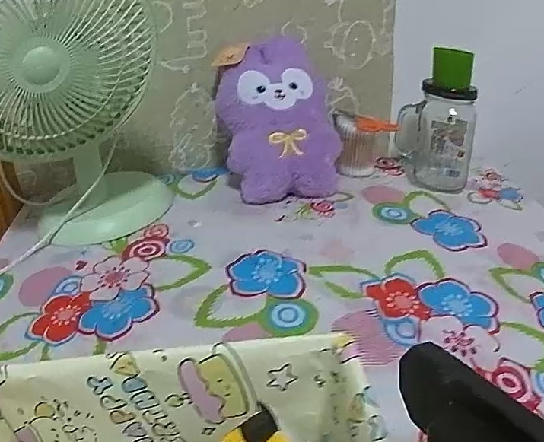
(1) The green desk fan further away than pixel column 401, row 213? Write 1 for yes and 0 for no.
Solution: 0
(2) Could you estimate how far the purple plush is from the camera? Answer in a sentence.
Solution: In camera coordinates, the purple plush has a depth of 54.8 centimetres.
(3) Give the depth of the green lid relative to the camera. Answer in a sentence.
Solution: From where the picture was taken, the green lid is about 53.2 centimetres away.
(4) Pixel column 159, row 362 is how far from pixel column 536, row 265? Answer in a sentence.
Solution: The distance of pixel column 536, row 265 from pixel column 159, row 362 is about 40.8 centimetres.
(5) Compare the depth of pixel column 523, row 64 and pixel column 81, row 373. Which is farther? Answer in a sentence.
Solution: Given pixel column 523, row 64 and pixel column 81, row 373, the farther one from the lens is pixel column 523, row 64.
